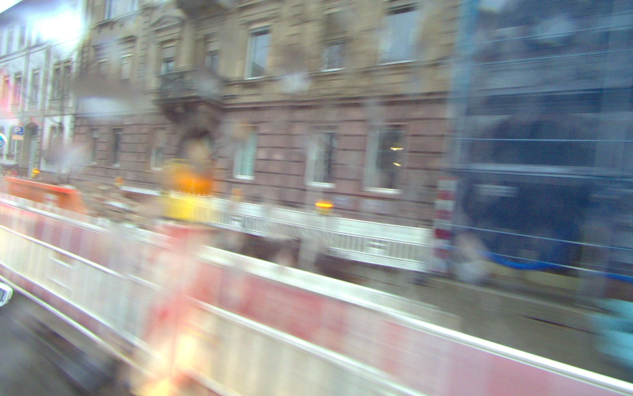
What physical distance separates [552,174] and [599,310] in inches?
102

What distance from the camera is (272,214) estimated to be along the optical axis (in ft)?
28.6

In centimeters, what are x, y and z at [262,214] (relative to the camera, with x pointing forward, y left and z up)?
(894, 153, -21)

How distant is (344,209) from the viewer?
9.87 m

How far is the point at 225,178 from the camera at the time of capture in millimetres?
12366

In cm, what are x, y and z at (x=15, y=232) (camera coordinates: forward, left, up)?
(367, 342, -28)

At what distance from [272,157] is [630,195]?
935 centimetres

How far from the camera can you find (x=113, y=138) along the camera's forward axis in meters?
17.1

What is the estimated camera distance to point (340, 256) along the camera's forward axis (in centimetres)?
662

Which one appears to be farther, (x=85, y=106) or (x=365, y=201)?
(x=85, y=106)

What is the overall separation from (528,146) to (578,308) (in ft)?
12.1

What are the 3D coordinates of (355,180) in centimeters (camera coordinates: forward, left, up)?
(971, -114, 75)

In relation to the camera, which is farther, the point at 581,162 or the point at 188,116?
the point at 188,116

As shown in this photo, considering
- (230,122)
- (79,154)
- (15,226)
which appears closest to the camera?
(15,226)

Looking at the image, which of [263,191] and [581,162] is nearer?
[581,162]

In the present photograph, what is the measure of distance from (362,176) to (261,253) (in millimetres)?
4325

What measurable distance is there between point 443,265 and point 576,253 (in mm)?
3096

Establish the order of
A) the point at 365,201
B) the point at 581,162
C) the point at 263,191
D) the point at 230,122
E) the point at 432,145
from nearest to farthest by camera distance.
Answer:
the point at 581,162
the point at 432,145
the point at 365,201
the point at 263,191
the point at 230,122

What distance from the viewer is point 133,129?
15.6 metres

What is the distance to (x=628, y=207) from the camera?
21.9 feet

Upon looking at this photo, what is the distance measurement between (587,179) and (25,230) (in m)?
8.43

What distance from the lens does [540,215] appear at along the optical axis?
7.68 metres

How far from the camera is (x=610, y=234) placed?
6.81 metres
